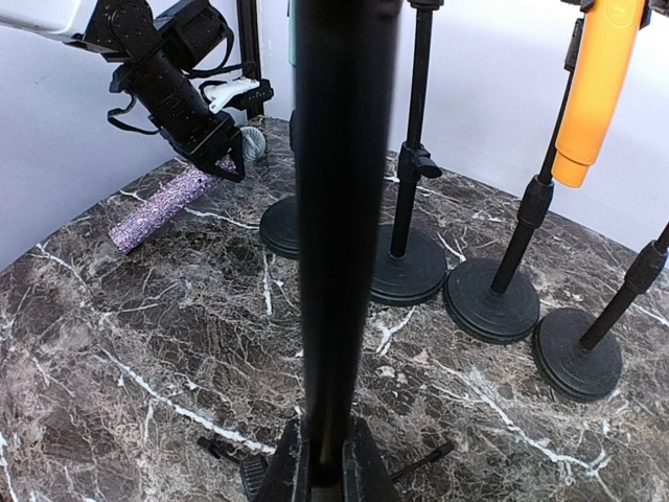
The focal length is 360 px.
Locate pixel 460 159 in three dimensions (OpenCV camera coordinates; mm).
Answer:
(228, -154, 559)

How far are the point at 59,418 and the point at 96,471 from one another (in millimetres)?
68

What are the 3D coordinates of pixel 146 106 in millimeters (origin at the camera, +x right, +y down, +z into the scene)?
(-183, -150, 318)

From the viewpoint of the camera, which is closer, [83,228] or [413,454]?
[413,454]

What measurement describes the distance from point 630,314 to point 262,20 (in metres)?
0.798

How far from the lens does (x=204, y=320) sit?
1.091ft

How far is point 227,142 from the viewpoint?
0.389 m

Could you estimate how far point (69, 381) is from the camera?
26.9cm

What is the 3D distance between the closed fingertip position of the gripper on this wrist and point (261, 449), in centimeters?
18.5

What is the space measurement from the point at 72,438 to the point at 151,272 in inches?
8.11

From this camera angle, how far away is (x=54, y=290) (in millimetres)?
353

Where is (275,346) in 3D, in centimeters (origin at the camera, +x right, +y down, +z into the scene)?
(-4.4, 8.5, 31.3)

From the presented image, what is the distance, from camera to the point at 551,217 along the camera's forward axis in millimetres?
465

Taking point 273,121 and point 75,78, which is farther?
point 273,121

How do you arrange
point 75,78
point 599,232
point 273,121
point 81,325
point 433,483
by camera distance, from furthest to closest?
point 273,121 > point 599,232 > point 75,78 > point 81,325 > point 433,483

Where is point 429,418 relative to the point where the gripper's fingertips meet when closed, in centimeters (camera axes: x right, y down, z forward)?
(8.4, 8.3, 16.7)

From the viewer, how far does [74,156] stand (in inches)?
18.17

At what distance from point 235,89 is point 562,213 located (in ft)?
1.710

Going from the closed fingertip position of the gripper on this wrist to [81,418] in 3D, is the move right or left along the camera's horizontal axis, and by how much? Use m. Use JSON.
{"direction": "left", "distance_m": 0.217}

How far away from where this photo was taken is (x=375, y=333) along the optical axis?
325 mm

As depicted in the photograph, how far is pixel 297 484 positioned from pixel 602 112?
232 millimetres

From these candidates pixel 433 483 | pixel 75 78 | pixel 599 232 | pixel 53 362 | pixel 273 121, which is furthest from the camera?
pixel 273 121

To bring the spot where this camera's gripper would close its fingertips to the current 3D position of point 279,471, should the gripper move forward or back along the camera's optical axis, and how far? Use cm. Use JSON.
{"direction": "back", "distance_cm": 2.7}

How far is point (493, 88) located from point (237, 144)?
0.377 meters

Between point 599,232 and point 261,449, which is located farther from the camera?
point 599,232

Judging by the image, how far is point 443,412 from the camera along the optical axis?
264 mm

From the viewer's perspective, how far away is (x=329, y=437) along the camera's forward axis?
7.3 centimetres
